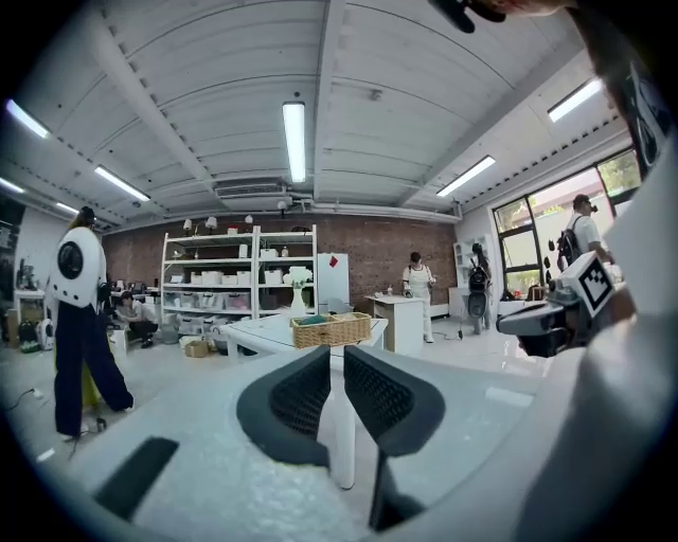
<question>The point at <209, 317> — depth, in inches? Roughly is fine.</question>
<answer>89 in</answer>
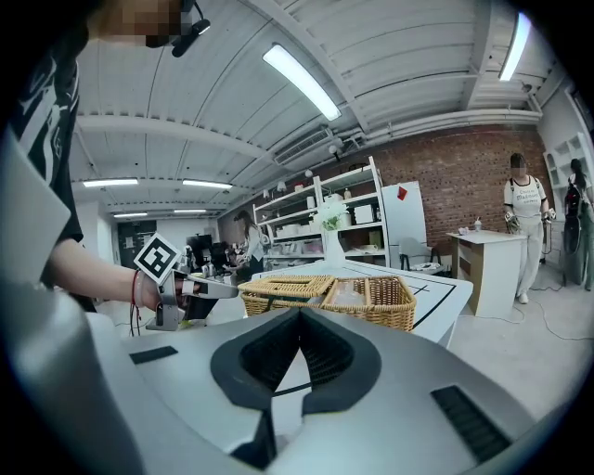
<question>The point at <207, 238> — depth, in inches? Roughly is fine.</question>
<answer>212 in</answer>
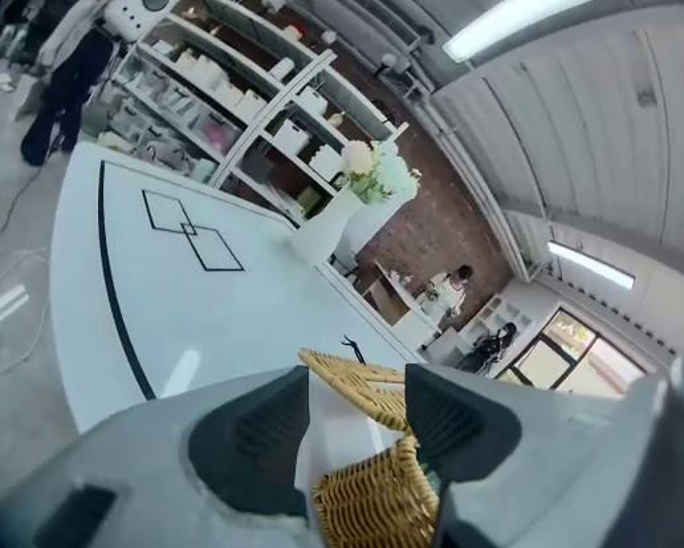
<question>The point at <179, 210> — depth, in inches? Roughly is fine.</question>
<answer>10 in</answer>
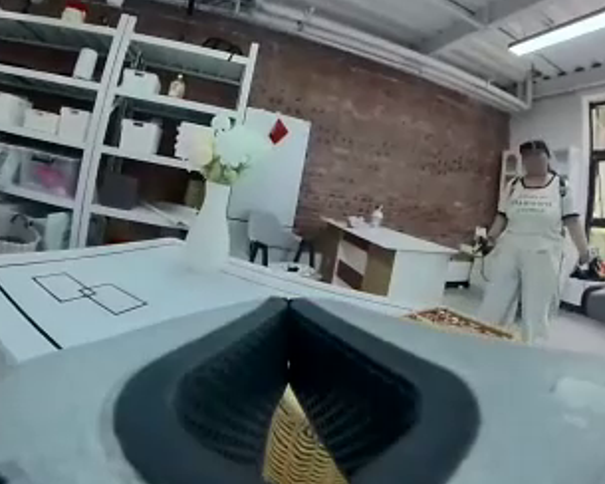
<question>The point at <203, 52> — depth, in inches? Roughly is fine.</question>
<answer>70 in</answer>
